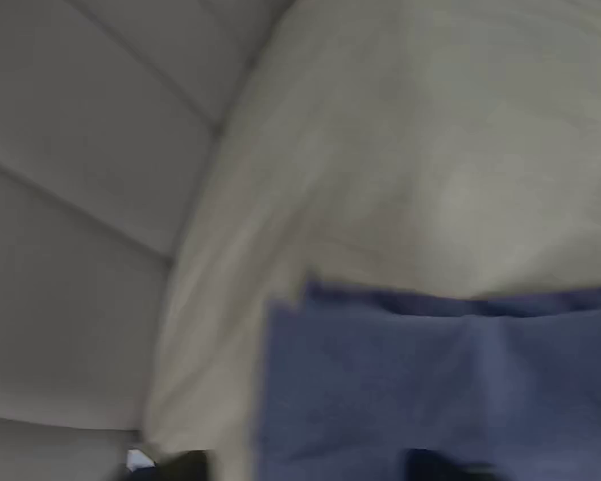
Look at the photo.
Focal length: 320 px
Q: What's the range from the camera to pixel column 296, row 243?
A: Approx. 246 mm
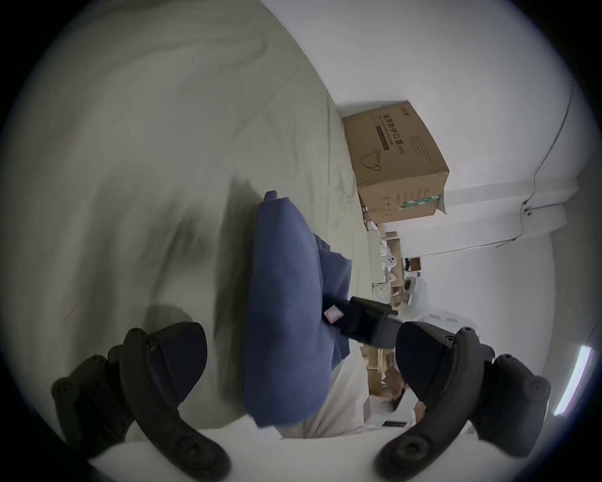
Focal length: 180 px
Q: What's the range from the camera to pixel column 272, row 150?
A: Approx. 200 mm
